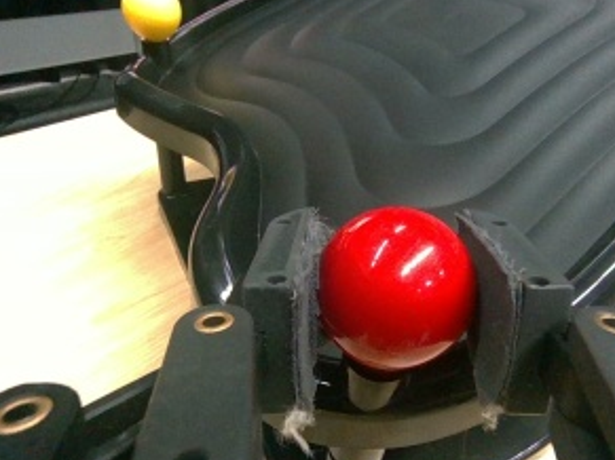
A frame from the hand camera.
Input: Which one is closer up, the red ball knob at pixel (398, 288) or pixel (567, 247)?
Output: The red ball knob at pixel (398, 288).
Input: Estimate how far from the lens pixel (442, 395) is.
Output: 11.7 centimetres.
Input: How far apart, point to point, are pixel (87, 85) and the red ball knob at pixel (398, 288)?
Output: 224.1 centimetres.
